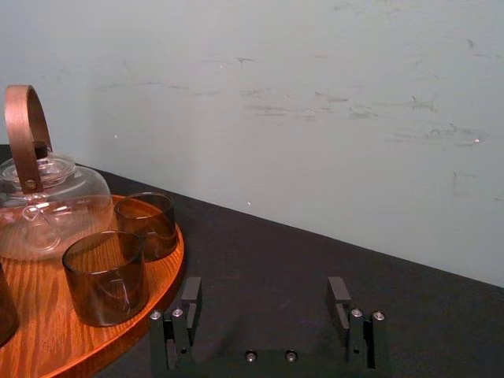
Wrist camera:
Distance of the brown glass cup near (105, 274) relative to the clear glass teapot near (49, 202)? Somewhere around 5 inches.
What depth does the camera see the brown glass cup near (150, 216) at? Roughly 13 inches from the viewpoint.
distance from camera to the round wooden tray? It's about 10 inches away.
